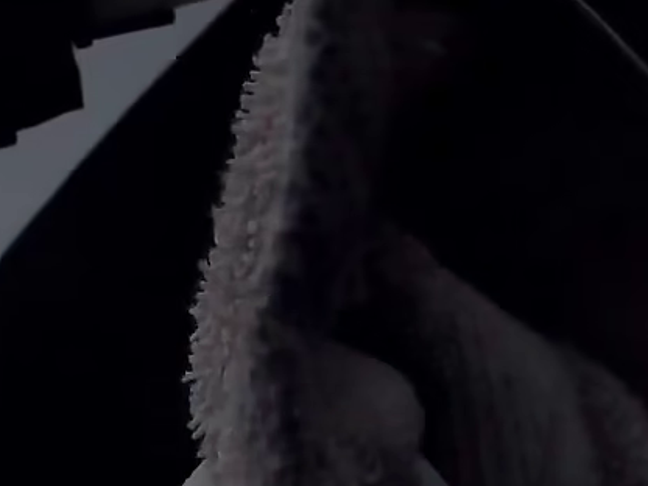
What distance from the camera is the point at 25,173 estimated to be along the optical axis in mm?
428

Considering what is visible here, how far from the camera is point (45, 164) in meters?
0.420

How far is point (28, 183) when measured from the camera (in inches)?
16.57

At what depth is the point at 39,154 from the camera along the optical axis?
0.428 metres

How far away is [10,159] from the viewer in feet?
1.467

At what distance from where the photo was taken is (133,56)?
42.0cm
